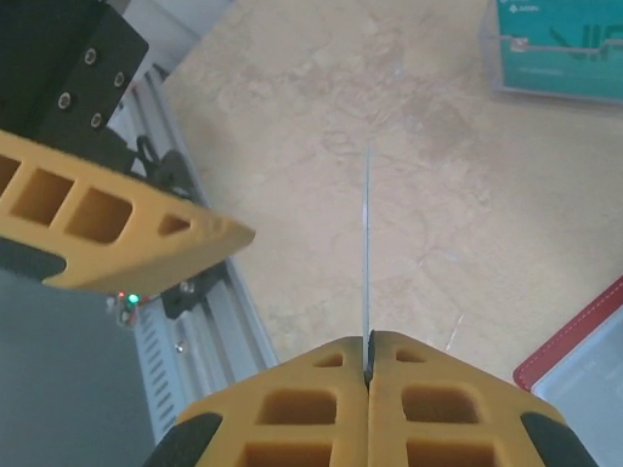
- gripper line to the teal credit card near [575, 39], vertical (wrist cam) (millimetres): up by 24
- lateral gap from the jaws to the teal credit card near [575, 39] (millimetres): right by 116
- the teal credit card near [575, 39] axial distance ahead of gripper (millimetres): 216
